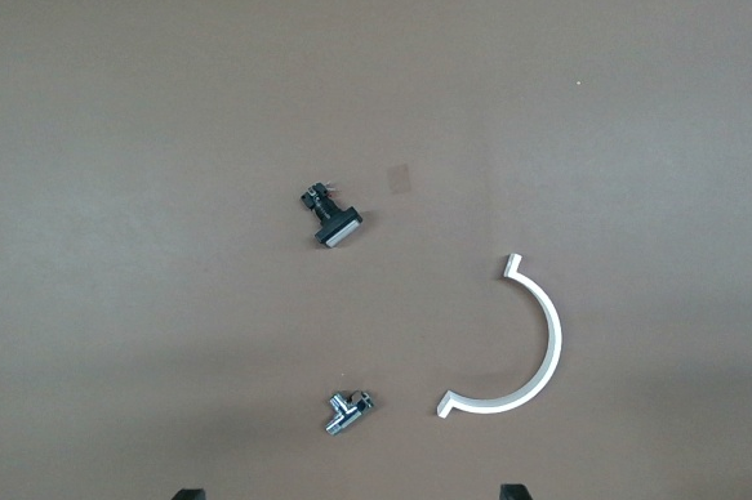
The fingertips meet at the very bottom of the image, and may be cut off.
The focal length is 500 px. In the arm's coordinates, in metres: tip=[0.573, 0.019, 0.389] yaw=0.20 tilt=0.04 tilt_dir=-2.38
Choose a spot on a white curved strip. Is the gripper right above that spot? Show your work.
White curved strip: at (453, 401)
Where the gripper would land: (390, 326)
Error right in the picture ≈ 0.068 m
Error up in the picture ≈ -0.082 m
Picture right, in the arm's axes = (cos(yaw), sin(yaw)) = (cos(0.20), sin(0.20)) = (0.980, 0.199)
Picture up, in the arm's axes = (-sin(yaw), cos(yaw)) = (-0.199, 0.980)
Move = error right × picture right + error up × picture up = 0.068 × (0.980, 0.199) + (-0.082) × (-0.199, 0.980) = (0.083, -0.067) m
New position = tip + move = (0.573, 0.019) + (0.083, -0.067) = (0.656, -0.048) m
Distance to move = √(0.083² + (-0.067)²) = 0.107 m
Lined up (within 0.02 m)? 0.107 ≥ 0.02, so no
